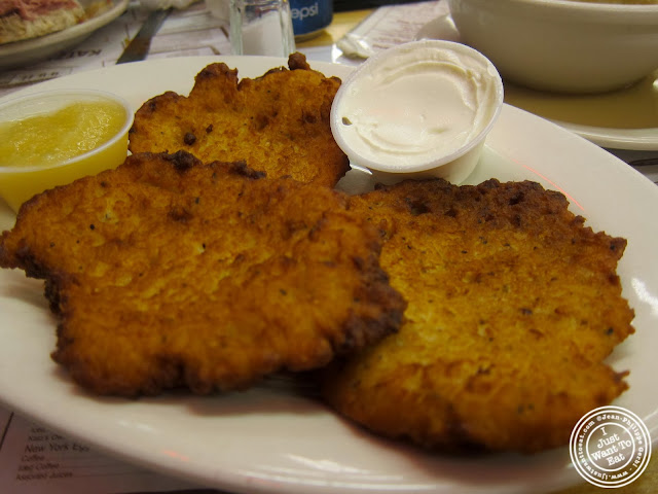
Operator: Can I get the width of the fried potato pancake @ (486, 319)? A rough figure will do. Answer in a sentence.
Robot: The width of the fried potato pancake @ (486, 319) is 10 centimetres.
Operator: Looking at this photo, what's the depth of the potato pancake @ (249, 121)? A rough figure will do. Answer in a sentence.
Robot: In this image, the depth of the potato pancake @ (249, 121) is roughly 36 centimetres.
